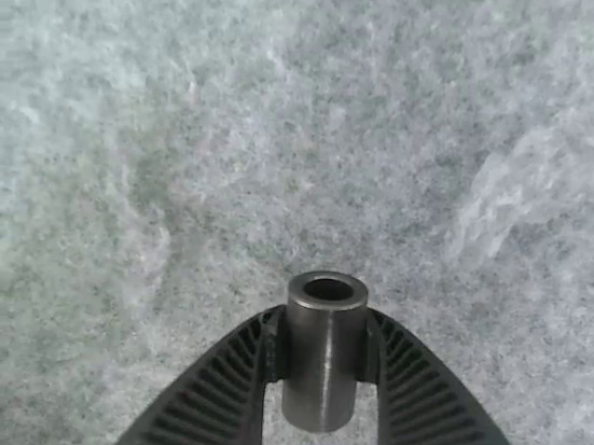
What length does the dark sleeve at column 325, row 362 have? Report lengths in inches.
~1.5 in.

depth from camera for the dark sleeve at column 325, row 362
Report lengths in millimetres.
~112 mm.

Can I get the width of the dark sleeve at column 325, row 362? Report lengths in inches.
~0.7 in.

